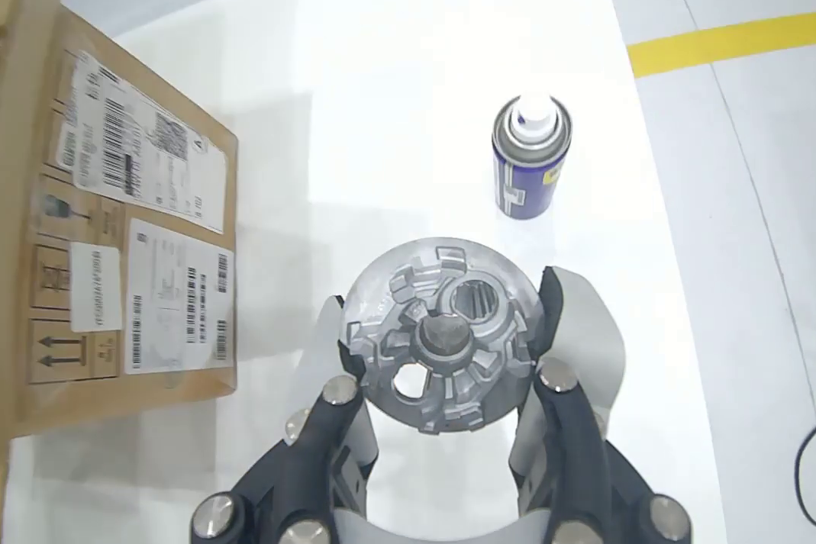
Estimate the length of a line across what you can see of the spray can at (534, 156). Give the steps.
Physical span ≈ 4.1 cm
Opposite edges: (494, 156), (566, 156)
Span in pixels = 566 − 494 = 72 px
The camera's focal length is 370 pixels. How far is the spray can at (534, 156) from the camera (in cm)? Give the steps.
Depth = focal length × physical span ÷ span in pixels = 370 × 4.1 ÷ 72 = 21.1 cm
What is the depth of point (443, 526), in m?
0.271
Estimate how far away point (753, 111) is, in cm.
87.6
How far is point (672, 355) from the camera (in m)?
0.262
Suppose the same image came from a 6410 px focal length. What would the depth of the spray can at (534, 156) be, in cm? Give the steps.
Depth = focal length × physical span ÷ span in pixels = 6410 × 4.1 ÷ 72 = 365.0 cm
